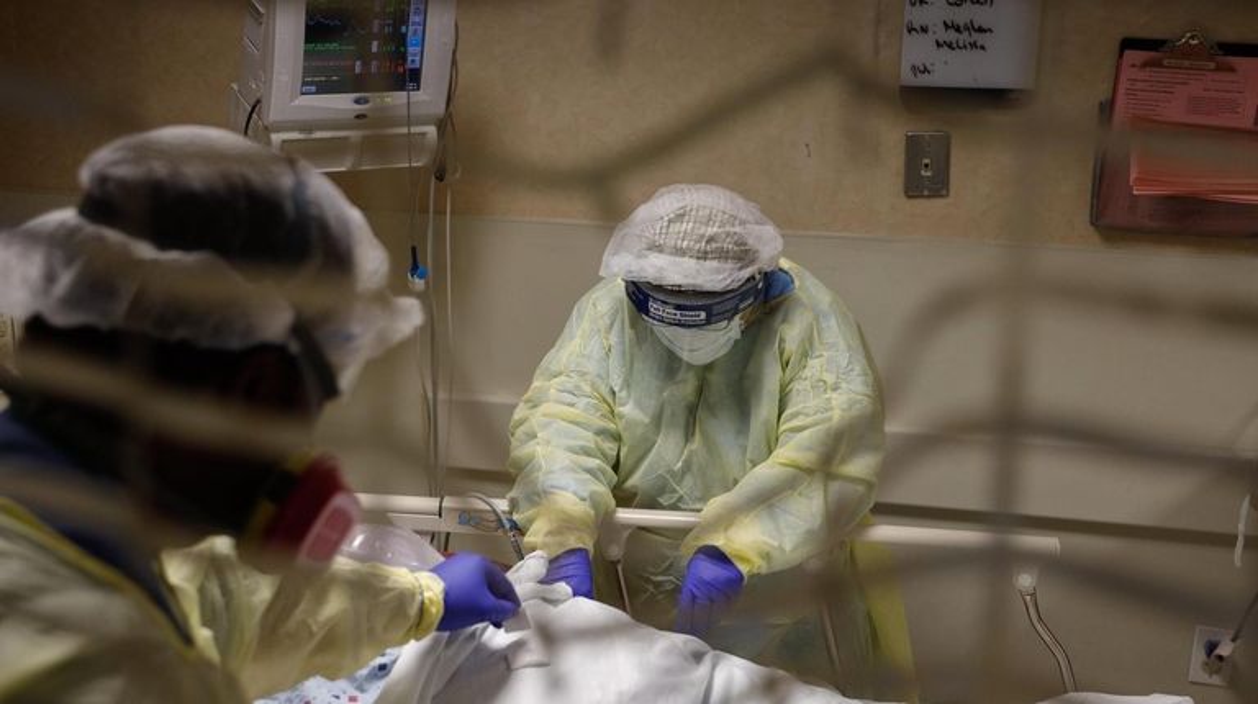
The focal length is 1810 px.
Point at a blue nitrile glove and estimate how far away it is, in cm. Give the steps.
Pixel: (706, 590)
Edges: (690, 634), (723, 552)
Size in pixels = √((723 - 690)² + (634 - 552)²) = 88 px
Physical size ≈ 12.0 cm
Depth = focal length × physical size / size in pixels = 1810 × 12.0 / 88 = 246.8 cm
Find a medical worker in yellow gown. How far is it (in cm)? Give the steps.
Pixel: (710, 436)
Edges: (641, 205), (793, 672)
Size in pixels = √((793 - 641)² + (672 - 205)²) = 491 px
Physical size ≈ 78.3 cm
Depth = focal length × physical size / size in pixels = 1810 × 78.3 / 491 = 288.6 cm
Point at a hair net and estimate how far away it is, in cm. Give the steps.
Pixel: (693, 239)
Edges: (608, 246), (780, 234)
Size in pixels = √((780 - 608)² + (246 - 234)²) = 172 px
Physical size ≈ 26.0 cm
Depth = focal length × physical size / size in pixels = 1810 × 26.0 / 172 = 273.6 cm
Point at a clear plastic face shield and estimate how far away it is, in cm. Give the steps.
Pixel: (703, 315)
Edges: (647, 321), (788, 292)
Size in pixels = √((788 - 647)² + (321 - 292)²) = 144 px
Physical size ≈ 23.4 cm
Depth = focal length × physical size / size in pixels = 1810 × 23.4 / 144 = 294.1 cm
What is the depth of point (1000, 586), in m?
1.739
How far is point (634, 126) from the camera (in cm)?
177.3
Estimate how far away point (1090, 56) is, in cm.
162.8
